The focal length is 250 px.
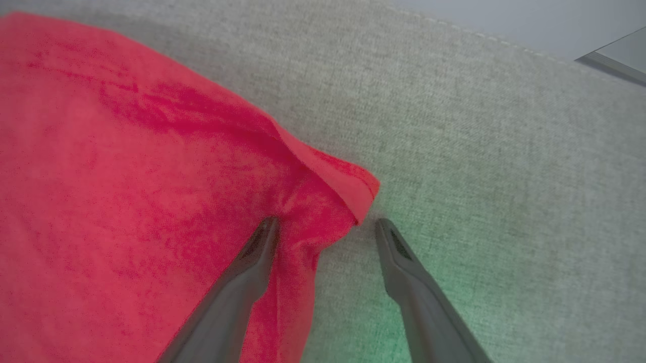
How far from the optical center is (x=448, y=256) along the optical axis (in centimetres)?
12.1

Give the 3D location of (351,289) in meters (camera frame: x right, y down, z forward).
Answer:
(0.013, 0.042, 0.117)

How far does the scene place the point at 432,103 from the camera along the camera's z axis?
122mm

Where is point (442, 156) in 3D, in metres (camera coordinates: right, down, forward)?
(0.058, -0.021, 0.122)

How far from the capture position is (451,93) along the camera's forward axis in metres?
0.122

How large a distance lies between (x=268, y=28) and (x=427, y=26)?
80 millimetres

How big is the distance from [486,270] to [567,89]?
0.097 metres

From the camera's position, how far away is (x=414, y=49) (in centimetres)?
12.3

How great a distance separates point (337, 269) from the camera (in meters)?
0.117

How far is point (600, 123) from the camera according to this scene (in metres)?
0.116

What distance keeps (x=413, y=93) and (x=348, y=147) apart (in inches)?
1.65

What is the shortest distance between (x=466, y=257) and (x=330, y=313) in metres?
0.071

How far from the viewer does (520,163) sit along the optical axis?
119mm

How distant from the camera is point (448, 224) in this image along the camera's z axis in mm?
121

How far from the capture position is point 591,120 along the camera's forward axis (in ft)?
0.378

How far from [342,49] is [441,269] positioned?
120 mm

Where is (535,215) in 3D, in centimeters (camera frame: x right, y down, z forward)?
(10.1, 0.7, 11.6)

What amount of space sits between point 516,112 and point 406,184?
0.065m
